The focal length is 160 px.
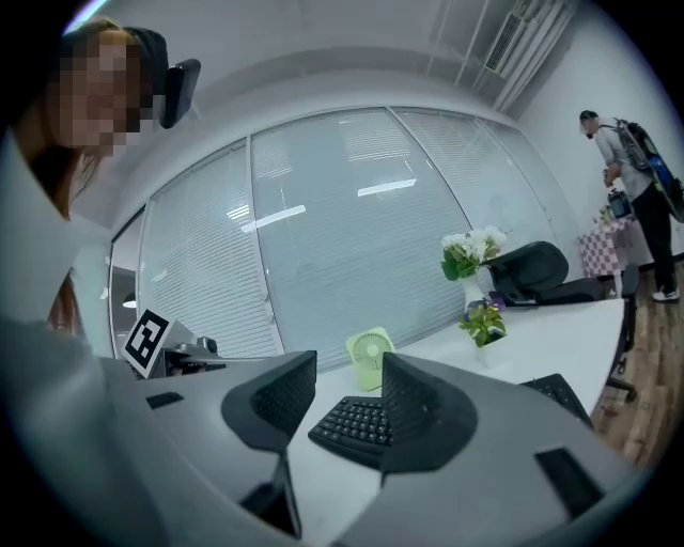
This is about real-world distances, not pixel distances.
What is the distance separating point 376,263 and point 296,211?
44.0cm

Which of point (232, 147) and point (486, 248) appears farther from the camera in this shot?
point (232, 147)

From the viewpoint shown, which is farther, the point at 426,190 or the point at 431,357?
the point at 426,190

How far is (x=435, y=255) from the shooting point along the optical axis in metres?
0.686

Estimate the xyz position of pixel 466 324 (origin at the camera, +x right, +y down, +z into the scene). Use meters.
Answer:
(0.282, 0.122, 0.316)

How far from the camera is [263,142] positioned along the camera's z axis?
0.812 metres

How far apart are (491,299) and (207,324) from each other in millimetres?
1311

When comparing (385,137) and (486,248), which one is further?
(385,137)

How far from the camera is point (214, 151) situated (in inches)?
31.89

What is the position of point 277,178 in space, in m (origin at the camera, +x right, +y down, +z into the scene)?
(-0.360, -0.492, 0.747)

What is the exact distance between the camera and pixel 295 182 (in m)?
0.744

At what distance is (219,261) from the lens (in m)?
0.648

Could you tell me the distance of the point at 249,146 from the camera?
2.620 feet

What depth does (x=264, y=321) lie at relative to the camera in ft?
1.959

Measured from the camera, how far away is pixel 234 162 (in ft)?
2.565

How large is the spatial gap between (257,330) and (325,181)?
0.761 meters

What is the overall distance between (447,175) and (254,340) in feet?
4.277
